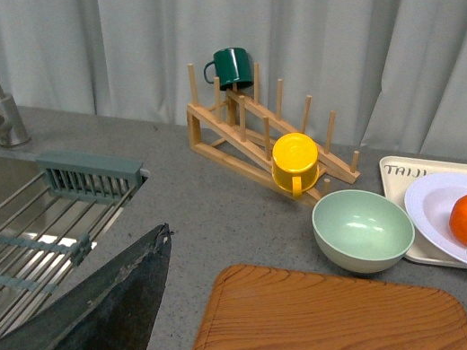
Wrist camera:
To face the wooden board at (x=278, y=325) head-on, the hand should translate 1.5 centimetres left and 27.7 centimetres down.
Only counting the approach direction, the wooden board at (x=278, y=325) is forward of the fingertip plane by 17.9 centimetres.
